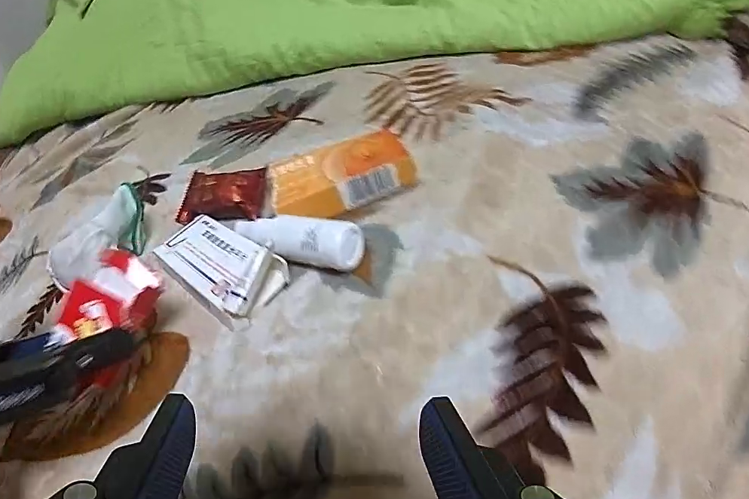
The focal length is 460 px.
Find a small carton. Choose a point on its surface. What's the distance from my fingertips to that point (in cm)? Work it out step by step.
Where the fingertips would meet: at (310, 411), depth ≈ 12.9 cm
Small carton: at (324, 182), depth ≈ 32.0 cm
Ahead = object depth − fingertip depth = 32.0 − 12.9 = 19.1 cm
Right of the fingertips ≈ 1.1 cm
Down from the fingertips ≈ -10.8 cm
Straight-line distance = √(ahead² + right² + down²) = √(19.1² + 1.1² + (-10.8)²) = 22.0 cm
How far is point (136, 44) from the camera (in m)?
0.554
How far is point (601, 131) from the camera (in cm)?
30.2
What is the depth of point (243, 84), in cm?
53.5
